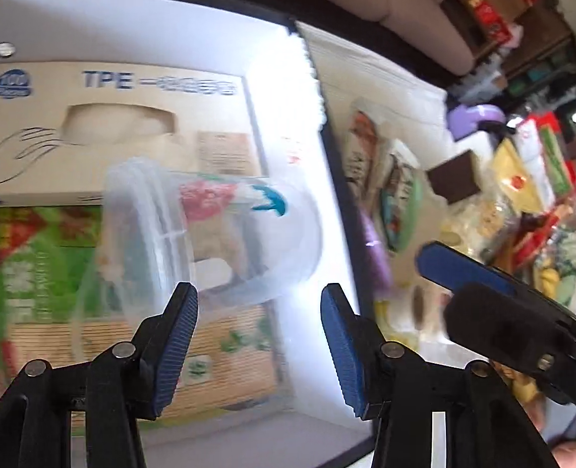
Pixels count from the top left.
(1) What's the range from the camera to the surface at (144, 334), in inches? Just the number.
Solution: 3.2
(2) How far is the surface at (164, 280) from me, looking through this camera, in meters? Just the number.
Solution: 0.127
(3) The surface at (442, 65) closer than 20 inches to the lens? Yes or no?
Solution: no
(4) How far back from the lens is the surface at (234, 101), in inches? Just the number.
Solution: 10.8
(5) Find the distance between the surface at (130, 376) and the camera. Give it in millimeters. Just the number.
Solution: 69
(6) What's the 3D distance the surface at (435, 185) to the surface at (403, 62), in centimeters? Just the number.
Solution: 88.4
